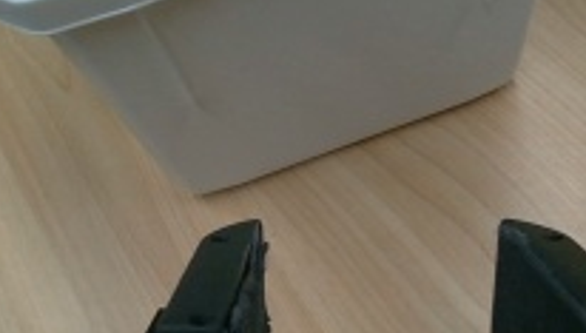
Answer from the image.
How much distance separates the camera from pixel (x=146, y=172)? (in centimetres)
Around 28.6 centimetres

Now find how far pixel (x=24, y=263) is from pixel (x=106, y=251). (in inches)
Around 1.5 inches

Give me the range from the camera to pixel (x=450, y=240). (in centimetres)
Around 23.8 centimetres

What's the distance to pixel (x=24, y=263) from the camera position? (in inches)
Around 10.8 inches

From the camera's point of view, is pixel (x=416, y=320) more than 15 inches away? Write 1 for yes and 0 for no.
0

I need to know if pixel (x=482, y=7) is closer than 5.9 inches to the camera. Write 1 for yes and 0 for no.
0

